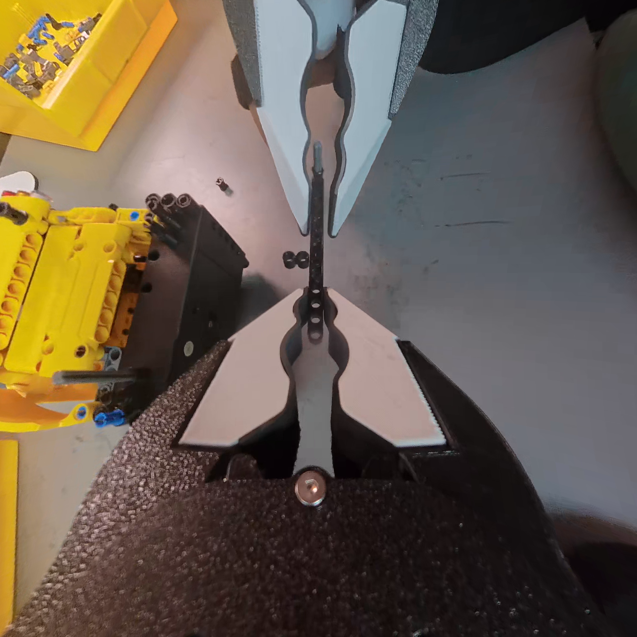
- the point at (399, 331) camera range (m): 0.164
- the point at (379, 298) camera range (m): 0.173
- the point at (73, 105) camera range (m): 0.238
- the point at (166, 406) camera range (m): 0.072
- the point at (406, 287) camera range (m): 0.170
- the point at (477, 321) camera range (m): 0.155
